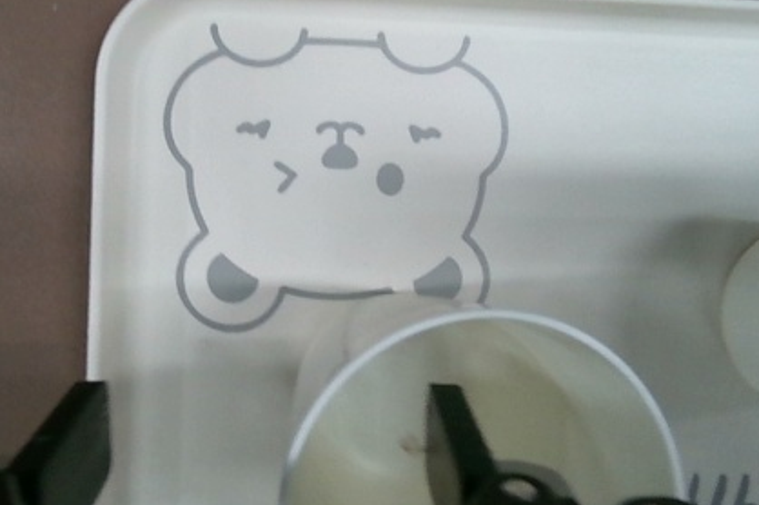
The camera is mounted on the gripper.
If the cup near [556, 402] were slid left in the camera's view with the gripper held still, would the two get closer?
yes
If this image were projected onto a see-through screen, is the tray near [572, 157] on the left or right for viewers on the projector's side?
right
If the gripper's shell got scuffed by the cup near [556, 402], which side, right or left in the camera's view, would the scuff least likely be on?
left
